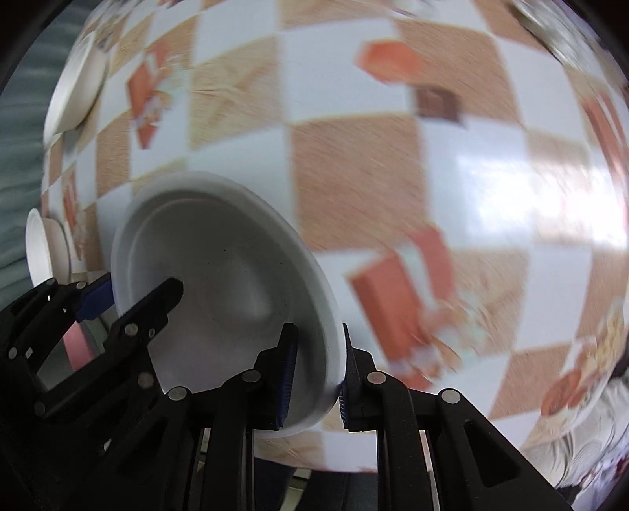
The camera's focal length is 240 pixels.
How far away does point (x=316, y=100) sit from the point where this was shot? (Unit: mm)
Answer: 89 millimetres
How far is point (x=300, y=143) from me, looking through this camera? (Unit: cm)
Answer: 9.6 centimetres
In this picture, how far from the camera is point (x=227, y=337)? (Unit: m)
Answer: 0.127 metres
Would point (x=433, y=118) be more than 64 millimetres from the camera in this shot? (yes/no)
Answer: Yes
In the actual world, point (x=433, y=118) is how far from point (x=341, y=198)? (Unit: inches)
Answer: 2.3 inches
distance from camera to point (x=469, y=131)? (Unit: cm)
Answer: 8.2 centimetres
